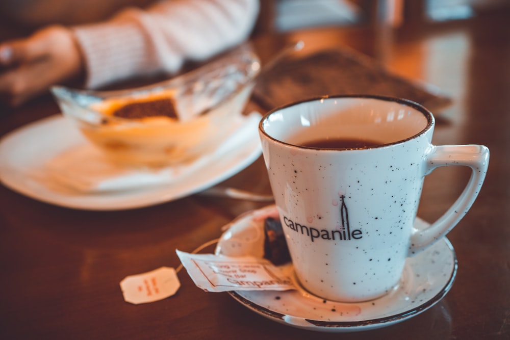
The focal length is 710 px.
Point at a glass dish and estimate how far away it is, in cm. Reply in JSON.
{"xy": [163, 132], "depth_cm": 55.5}
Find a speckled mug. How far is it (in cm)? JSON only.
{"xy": [359, 189], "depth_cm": 36.6}
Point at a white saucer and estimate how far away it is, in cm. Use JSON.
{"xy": [332, 313], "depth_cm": 38.6}
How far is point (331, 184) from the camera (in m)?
0.366
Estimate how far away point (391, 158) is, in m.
0.362
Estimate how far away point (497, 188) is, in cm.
49.8
